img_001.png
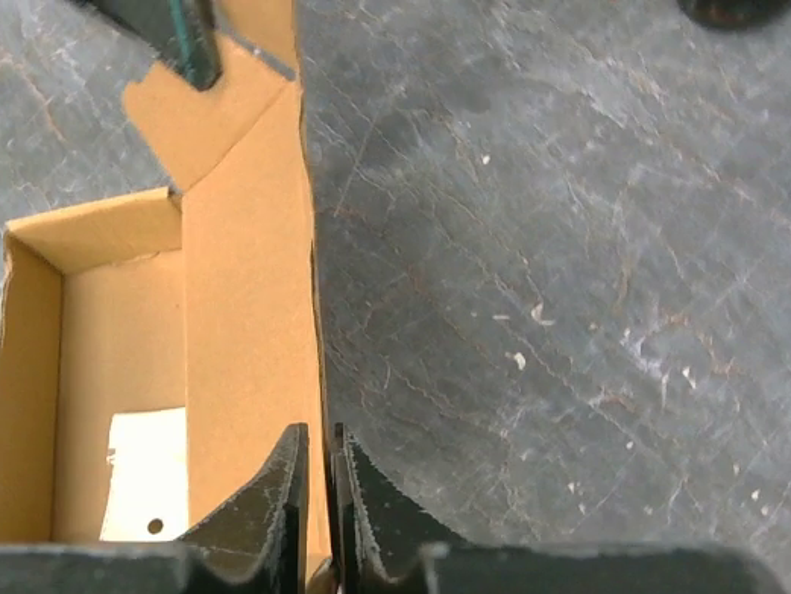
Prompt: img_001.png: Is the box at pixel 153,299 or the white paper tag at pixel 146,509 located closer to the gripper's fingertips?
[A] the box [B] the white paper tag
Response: [B] the white paper tag

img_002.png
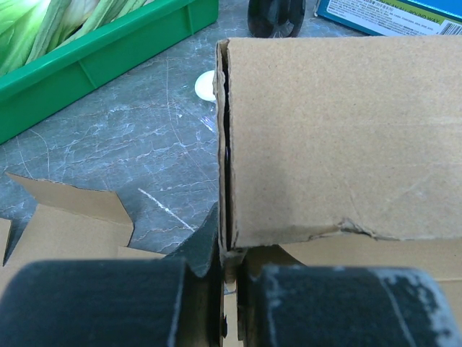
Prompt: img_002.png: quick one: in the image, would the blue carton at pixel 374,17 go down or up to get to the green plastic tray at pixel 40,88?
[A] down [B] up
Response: [A] down

